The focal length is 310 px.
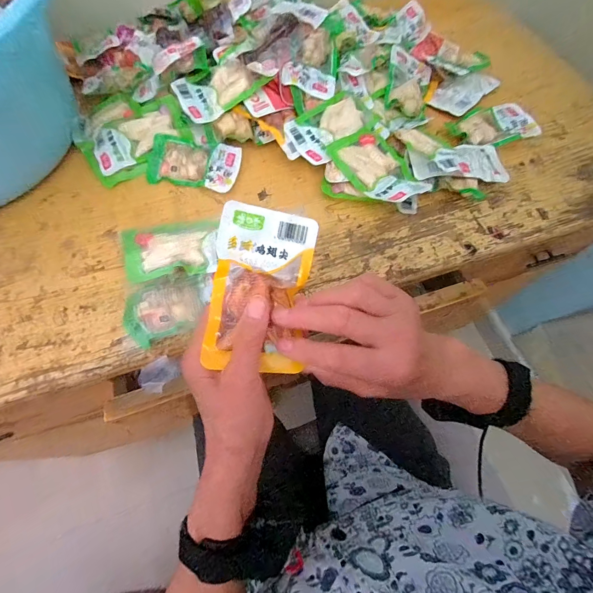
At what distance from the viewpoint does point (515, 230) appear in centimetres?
42.1

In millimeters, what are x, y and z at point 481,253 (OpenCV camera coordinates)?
(241, -56, 408)

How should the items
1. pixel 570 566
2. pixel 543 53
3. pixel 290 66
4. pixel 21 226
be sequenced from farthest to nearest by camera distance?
pixel 543 53
pixel 290 66
pixel 21 226
pixel 570 566

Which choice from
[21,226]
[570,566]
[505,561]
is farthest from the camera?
[21,226]

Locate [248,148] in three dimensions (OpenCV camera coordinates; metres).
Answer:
(-0.072, -0.222, 0.468)

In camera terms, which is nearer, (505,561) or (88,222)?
(505,561)

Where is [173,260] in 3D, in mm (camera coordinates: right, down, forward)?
(-139, -40, 354)

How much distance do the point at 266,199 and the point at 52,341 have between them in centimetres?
30.9

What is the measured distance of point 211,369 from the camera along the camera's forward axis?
9.37 inches

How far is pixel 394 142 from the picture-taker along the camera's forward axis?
0.45m

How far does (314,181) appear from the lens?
1.483 feet

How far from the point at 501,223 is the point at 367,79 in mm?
307

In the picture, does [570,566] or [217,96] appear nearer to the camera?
[570,566]

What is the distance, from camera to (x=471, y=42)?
0.70 m

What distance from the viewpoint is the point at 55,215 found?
1.373 feet

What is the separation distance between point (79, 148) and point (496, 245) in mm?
608

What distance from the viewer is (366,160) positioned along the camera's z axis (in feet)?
1.41

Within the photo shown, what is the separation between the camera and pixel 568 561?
0.21 metres

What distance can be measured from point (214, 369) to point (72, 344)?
0.21 metres

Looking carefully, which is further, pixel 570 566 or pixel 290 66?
pixel 290 66

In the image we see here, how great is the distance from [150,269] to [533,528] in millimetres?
419

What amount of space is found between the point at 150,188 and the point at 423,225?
0.39 meters

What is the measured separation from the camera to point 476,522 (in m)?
0.27
